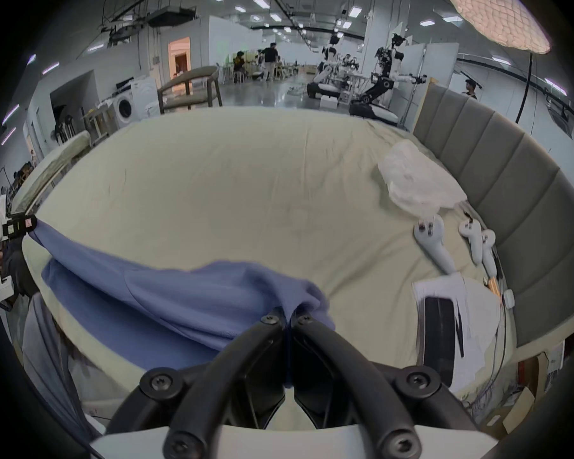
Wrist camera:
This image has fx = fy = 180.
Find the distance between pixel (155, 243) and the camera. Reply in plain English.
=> Relative to the camera, pixel (155, 243) sits at a depth of 270 millimetres.
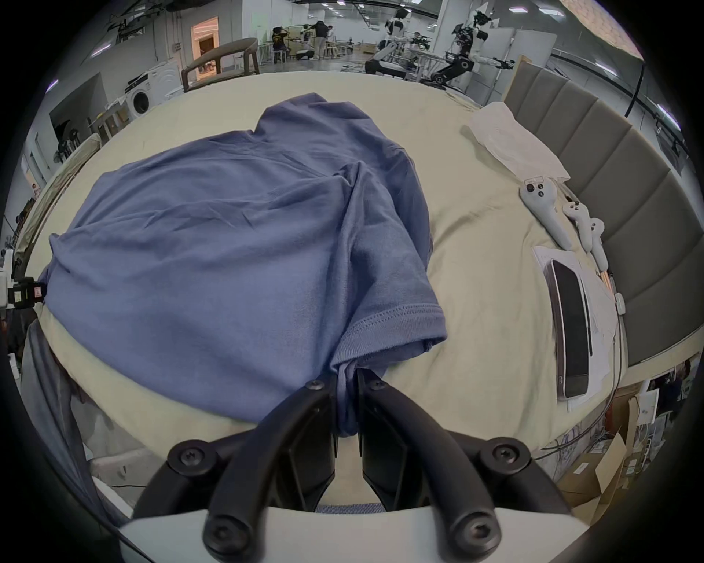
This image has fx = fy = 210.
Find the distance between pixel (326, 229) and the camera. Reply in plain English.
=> Relative to the camera, pixel (326, 229) sits at a depth of 150 millimetres.
